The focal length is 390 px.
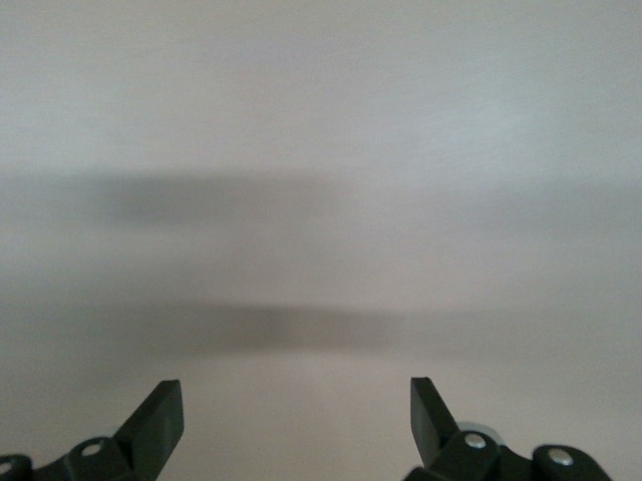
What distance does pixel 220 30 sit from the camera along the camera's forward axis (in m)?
0.216

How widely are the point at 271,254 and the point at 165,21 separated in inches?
5.71

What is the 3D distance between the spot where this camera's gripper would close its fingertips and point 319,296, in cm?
8.8

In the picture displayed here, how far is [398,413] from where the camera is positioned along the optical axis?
0.867 feet

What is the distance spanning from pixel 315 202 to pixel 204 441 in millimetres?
183

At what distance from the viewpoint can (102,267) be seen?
0.243m

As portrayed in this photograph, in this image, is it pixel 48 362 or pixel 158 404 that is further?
pixel 48 362

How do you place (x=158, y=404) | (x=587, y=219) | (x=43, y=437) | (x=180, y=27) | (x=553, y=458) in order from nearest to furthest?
(x=553, y=458) < (x=158, y=404) < (x=180, y=27) < (x=587, y=219) < (x=43, y=437)

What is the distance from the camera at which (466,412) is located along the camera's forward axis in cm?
26.4

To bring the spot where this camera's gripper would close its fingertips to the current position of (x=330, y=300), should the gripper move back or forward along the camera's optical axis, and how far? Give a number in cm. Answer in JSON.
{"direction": "forward", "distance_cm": 8.4}

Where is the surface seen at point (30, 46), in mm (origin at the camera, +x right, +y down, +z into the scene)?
(-165, -111, 218)

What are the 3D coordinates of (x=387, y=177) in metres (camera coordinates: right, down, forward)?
(0.038, -0.039, 0.233)

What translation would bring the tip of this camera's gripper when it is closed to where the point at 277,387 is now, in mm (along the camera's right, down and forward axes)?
(-20, 38, 96)

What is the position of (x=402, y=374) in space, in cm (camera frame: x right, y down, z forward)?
(5.3, 8.8, 25.8)

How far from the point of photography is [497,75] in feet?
0.728

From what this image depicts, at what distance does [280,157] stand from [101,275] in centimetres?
13.6

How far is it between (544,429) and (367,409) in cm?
12.5

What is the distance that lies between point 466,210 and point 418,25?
0.362 feet

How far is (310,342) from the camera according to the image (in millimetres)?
254

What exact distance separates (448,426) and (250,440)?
19.5cm

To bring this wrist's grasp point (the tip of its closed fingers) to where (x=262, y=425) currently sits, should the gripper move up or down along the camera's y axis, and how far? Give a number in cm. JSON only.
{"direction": "down", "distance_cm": 6.6}

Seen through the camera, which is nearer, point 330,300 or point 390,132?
point 390,132

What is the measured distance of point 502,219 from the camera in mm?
239

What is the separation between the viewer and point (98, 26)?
0.216 m

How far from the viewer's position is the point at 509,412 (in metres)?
0.265

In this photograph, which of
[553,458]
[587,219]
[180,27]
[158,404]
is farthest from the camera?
[587,219]
